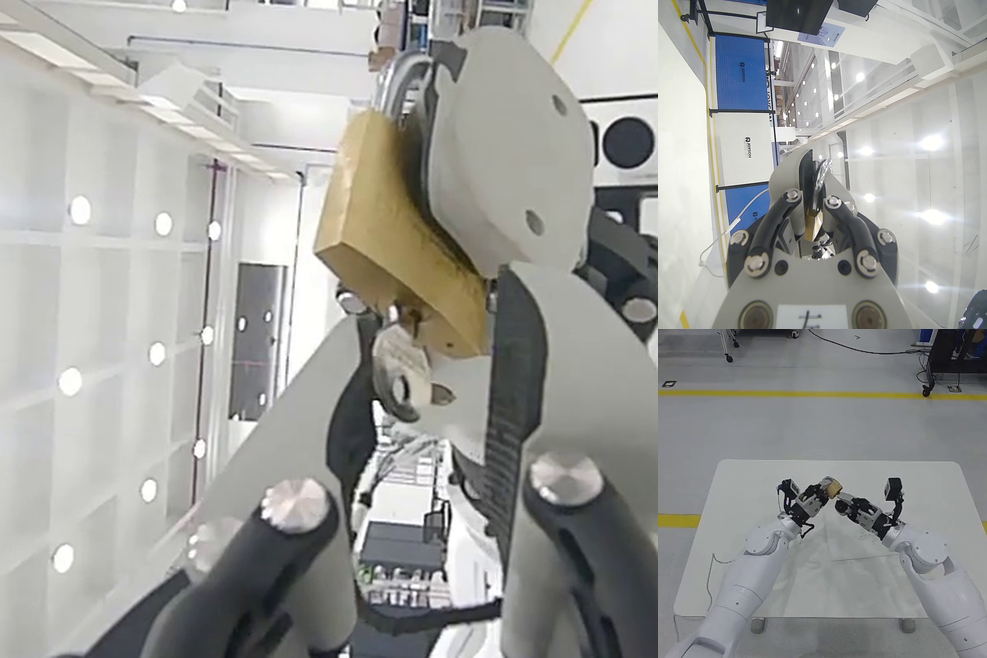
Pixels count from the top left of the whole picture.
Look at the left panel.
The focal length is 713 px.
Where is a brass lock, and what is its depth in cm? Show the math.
Pixel: (392, 243)
Endpoints: (339, 277), (433, 226)
Span in the image = sqrt((433 - 339)^2 + (277 - 226)^2) = 107 px
True span: about 2.5 cm
Depth = focal length * true span / span in the image = 713 * 2.5 / 107 = 16.7 cm
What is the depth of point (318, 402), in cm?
11.9
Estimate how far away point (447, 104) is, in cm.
16.3
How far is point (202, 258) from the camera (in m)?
7.23
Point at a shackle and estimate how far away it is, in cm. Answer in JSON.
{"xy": [405, 80], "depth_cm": 16.8}
